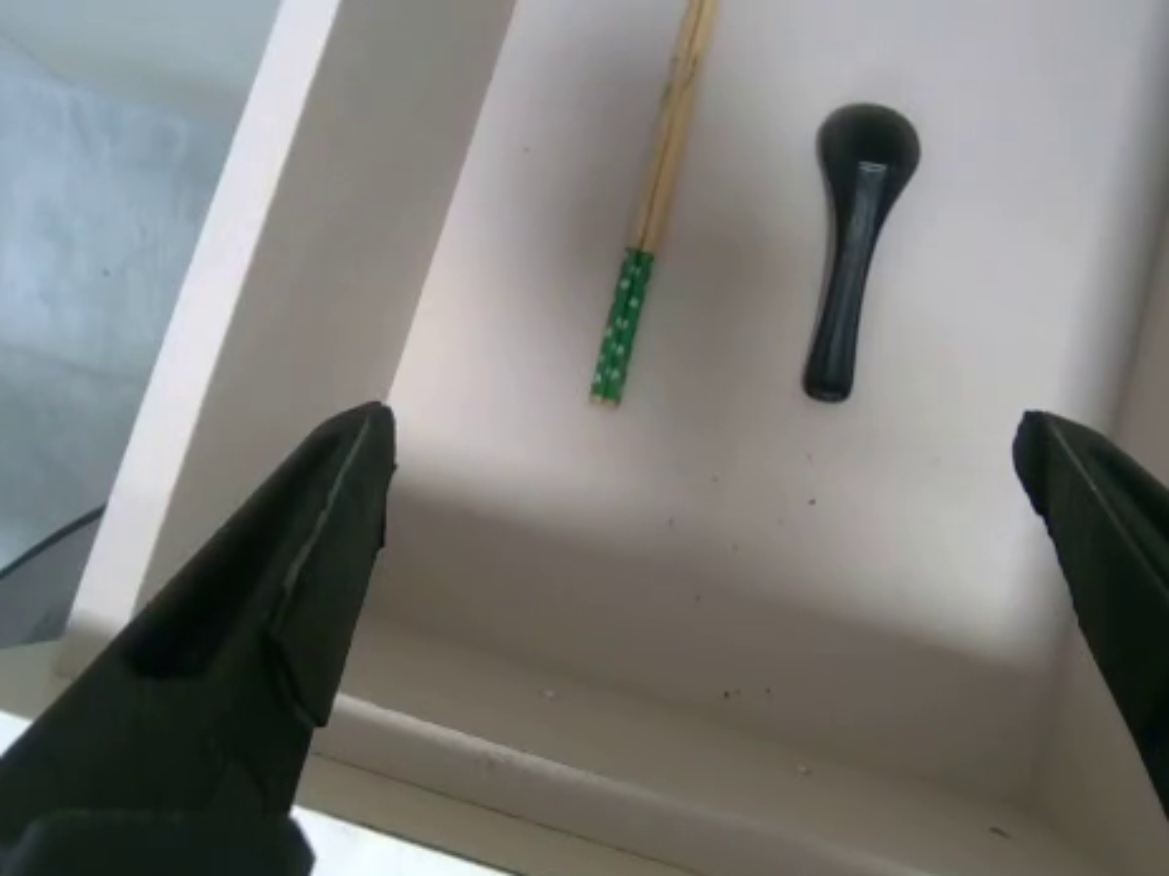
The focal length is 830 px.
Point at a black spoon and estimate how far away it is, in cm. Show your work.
Position in the image: (864, 137)
Opposite edges: (854, 369), (871, 104)
Size in pixels = sqrt((871 - 854)**2 + (369 - 104)**2) = 266 px
Actual size ~ 11.7 cm
Distance from the camera = focal length * actual size / size in pixels = 830 * 11.7 / 266 = 36.5 cm
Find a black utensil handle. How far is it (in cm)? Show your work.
Position in the image: (831, 364)
Opposite edges: (824, 400), (865, 161)
Size in pixels = sqrt((865 - 824)**2 + (400 - 161)**2) = 242 px
Actual size ~ 10.6 cm
Distance from the camera = focal length * actual size / size in pixels = 830 * 10.6 / 242 = 36.4 cm
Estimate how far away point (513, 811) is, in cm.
25.5
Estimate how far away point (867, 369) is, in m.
0.384
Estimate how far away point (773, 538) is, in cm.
37.5
